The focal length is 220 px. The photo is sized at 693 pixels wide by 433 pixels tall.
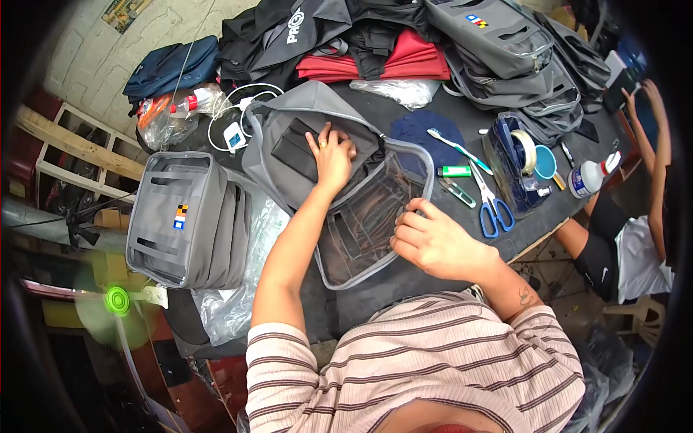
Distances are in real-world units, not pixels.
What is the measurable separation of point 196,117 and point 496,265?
0.996 meters

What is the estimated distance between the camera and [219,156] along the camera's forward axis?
2.053 feet

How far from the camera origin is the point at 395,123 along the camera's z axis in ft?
1.628

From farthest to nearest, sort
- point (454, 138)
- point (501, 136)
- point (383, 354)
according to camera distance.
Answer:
point (454, 138), point (501, 136), point (383, 354)

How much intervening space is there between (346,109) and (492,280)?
1.174ft

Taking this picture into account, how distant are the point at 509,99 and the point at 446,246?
0.417 meters

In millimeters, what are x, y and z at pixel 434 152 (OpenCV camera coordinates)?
(211, -142, 460)

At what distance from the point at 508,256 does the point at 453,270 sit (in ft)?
0.902

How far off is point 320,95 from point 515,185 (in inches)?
16.43

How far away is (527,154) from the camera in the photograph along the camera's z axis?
0.299 m

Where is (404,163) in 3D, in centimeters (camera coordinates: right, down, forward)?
(9.0, -7.5, 30.6)

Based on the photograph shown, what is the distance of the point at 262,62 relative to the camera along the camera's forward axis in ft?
1.649

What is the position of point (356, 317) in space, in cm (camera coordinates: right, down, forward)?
(3.0, 21.6, 43.7)

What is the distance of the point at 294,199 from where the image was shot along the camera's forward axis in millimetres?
453

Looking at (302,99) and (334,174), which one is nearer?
(302,99)

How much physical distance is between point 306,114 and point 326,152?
0.320 feet

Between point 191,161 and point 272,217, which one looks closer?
point 191,161

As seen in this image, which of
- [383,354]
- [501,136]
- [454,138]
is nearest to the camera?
[383,354]

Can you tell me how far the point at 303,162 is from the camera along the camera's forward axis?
451 mm

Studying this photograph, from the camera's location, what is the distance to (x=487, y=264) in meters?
0.226

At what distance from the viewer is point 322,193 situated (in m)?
0.395

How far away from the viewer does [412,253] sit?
0.246m

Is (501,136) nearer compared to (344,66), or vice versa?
(501,136)
